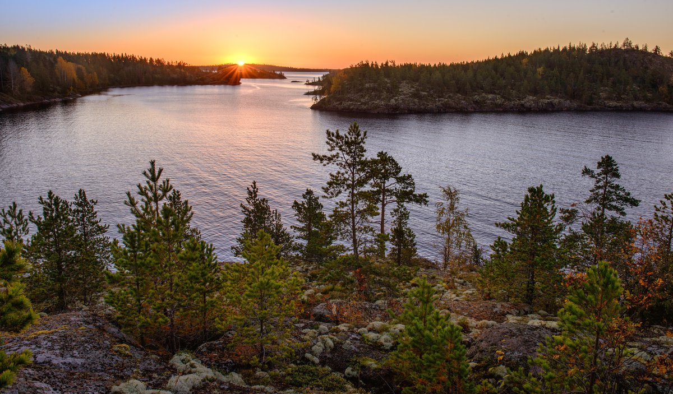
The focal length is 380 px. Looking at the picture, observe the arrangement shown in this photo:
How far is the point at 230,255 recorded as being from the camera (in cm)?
5059

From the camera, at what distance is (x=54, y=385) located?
12.4 m

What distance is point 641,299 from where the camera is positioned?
62.5 ft

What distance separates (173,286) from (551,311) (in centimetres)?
2373

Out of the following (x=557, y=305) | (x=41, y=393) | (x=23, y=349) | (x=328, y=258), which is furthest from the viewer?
(x=328, y=258)

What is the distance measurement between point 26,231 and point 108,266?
14.5 metres

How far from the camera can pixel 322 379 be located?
54.4ft

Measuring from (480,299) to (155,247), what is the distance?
23225 millimetres

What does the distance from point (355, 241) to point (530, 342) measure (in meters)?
15.3

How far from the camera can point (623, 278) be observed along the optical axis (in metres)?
23.4

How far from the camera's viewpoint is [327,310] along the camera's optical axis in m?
25.2

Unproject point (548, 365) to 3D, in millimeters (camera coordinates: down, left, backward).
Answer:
(5223, -6567, -11695)

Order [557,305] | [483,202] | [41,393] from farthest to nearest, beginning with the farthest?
[483,202] > [557,305] > [41,393]

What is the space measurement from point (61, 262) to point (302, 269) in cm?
2249

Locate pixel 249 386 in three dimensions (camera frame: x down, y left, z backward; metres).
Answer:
(7.87, 3.62, -15.70)

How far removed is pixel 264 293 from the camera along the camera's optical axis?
1766 centimetres

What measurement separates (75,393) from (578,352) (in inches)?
621

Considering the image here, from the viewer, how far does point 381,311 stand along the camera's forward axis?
1059 inches

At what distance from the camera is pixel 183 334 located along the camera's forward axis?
20016 mm

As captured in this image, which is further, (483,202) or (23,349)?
(483,202)

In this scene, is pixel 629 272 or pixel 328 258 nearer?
pixel 629 272

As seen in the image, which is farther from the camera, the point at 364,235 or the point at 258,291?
the point at 364,235

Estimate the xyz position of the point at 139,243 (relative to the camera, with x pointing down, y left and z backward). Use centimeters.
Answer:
(235, 994, -1906)
